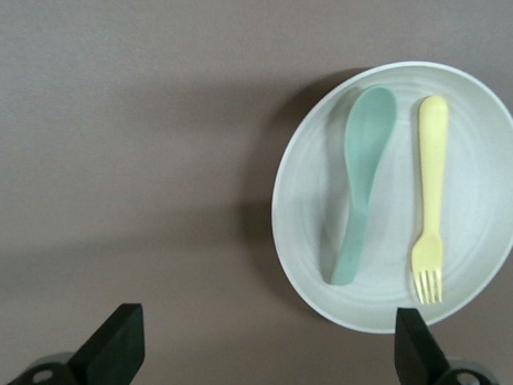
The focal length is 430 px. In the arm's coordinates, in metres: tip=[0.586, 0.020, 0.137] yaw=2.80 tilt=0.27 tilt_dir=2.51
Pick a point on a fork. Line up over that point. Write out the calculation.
Fork: at (427, 250)
Going straight down, the gripper lands at: (230, 229)
Gap right in the picture ≈ 0.151 m
Gap up in the picture ≈ -0.031 m
Picture right, in the arm's axes = (cos(yaw), sin(yaw)) = (cos(2.80), sin(2.80)) = (-0.942, 0.335)
Picture up, in the arm's axes = (-sin(yaw), cos(yaw)) = (-0.335, -0.942)
Move = gap right × picture right + gap up × picture up = 0.151 × (-0.942, 0.335) + (-0.031) × (-0.335, -0.942) = (-0.132, 0.080) m
Goal = tip + move = (0.586, 0.020) + (-0.132, 0.080) = (0.454, 0.100) m
Distance to move = √((-0.132)² + 0.080²) = 0.154 m
Lined up to begin with (within 0.02 m)? 0.154 ≥ 0.02, so no
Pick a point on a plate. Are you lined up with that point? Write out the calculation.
Plate: at (485, 160)
Going straight down, the gripper lands at: (230, 229)
Gap right in the picture ≈ 0.201 m
Gap up in the picture ≈ 0.038 m
Picture right, in the arm's axes = (cos(yaw), sin(yaw)) = (cos(2.80), sin(2.80)) = (-0.942, 0.335)
Picture up, in the arm's axes = (-sin(yaw), cos(yaw)) = (-0.335, -0.942)
Move = gap right × picture right + gap up × picture up = 0.201 × (-0.942, 0.335) + 0.038 × (-0.335, -0.942) = (-0.202, 0.032) m
Goal = tip + move = (0.586, 0.020) + (-0.202, 0.032) = (0.384, 0.052) m
Distance to move = √((-0.202)² + 0.032²) = 0.205 m
Lined up (within 0.02 m)? 0.205 ≥ 0.02, so no
